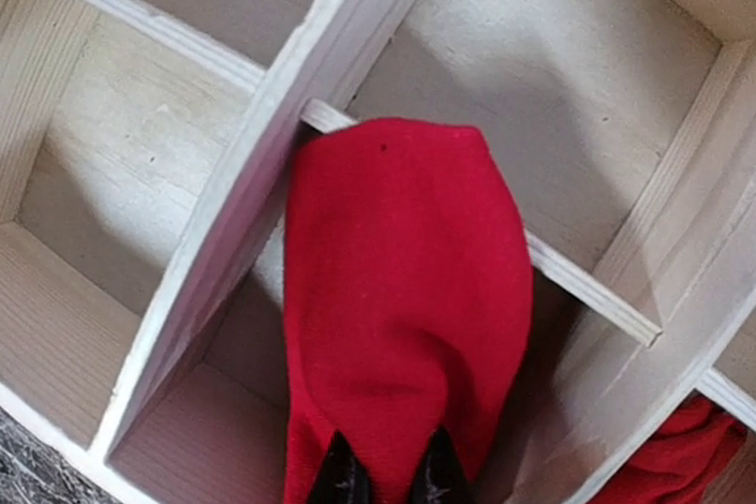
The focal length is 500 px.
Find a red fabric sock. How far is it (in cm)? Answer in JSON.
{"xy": [409, 270], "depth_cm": 6.9}
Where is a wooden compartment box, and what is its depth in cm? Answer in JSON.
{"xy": [657, 65], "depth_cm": 10.6}
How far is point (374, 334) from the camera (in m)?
0.070
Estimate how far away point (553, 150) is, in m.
0.113
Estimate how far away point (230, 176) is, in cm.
6.7
